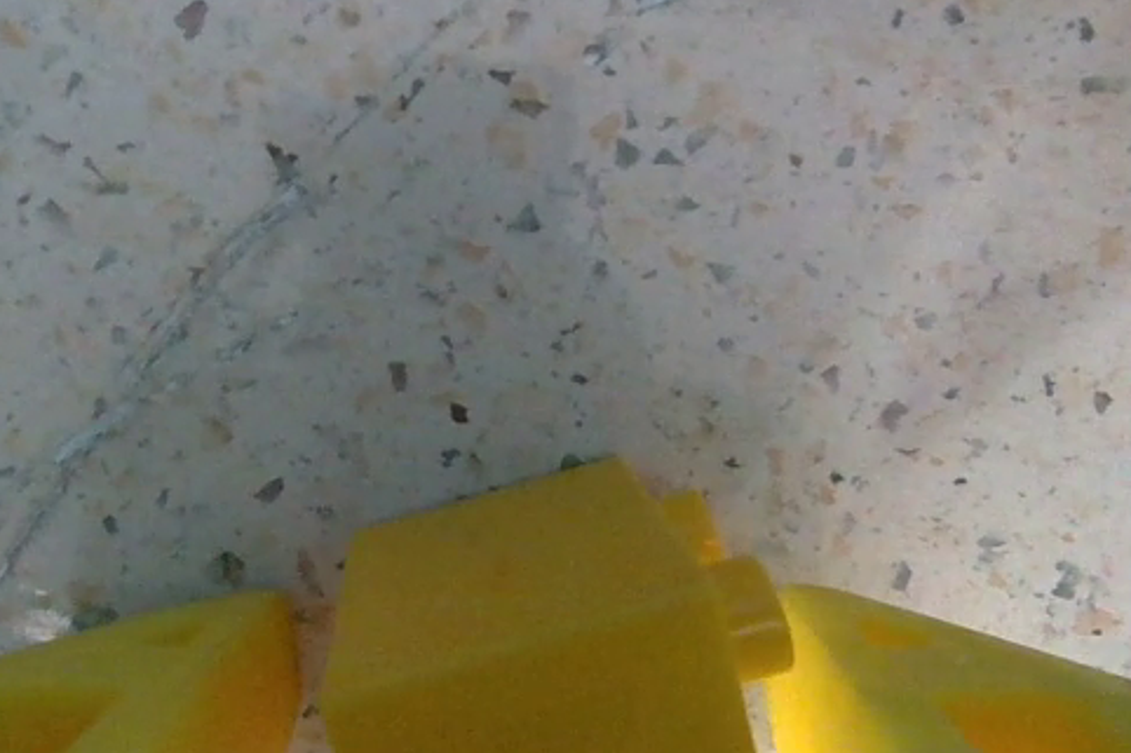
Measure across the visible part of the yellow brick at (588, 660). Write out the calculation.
Physical size: about 3.9 cm
Opposite edges: (327, 660), (789, 660)
Apparent size = 789 - 327 = 462 px
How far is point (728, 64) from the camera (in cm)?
9.0
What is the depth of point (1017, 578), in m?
0.101
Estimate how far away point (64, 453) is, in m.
0.088
